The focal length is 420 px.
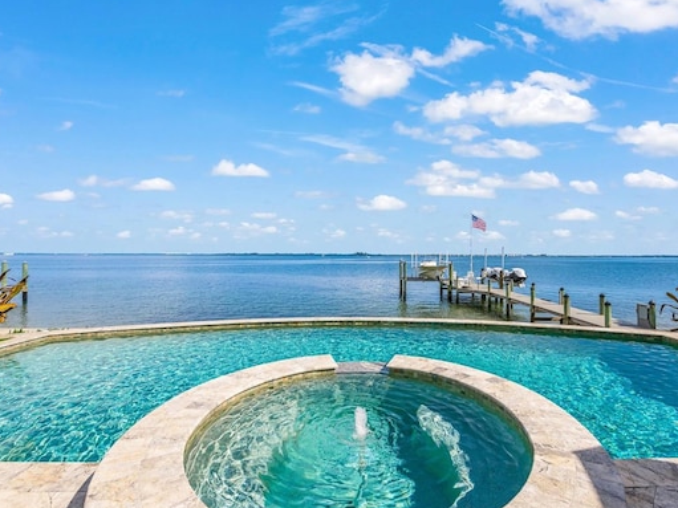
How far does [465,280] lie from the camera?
108 feet

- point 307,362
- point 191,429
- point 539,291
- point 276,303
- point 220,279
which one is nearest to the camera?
point 191,429

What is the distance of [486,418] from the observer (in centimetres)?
605

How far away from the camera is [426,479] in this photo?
4.74 m

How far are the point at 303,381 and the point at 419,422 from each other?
8.49 ft

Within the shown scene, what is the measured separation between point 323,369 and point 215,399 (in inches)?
93.8

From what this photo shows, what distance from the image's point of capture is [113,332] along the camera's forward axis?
42.6 feet

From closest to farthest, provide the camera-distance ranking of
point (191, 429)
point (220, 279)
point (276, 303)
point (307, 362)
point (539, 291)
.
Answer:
1. point (191, 429)
2. point (307, 362)
3. point (276, 303)
4. point (539, 291)
5. point (220, 279)

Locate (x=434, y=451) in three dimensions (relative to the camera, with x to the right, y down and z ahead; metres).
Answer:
(1.26, 2.60, 5.37)

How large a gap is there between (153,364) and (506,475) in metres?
8.28

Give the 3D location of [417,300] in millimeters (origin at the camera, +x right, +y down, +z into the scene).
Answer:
(6483, 3880, 33797)

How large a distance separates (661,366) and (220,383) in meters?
9.60

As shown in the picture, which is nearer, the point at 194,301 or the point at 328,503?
the point at 328,503

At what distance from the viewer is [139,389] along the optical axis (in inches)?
329

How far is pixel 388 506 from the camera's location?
425 centimetres

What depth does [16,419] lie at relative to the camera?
7.00 m

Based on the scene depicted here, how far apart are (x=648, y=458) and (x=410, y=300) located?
29.1m

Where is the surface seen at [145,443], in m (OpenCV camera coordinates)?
(-2.21, 2.20, 4.98)

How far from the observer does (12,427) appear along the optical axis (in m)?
6.70

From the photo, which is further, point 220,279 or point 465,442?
point 220,279

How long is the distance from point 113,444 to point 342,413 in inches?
126

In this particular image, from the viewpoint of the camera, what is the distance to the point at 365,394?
24.7ft

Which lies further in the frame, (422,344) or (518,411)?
(422,344)
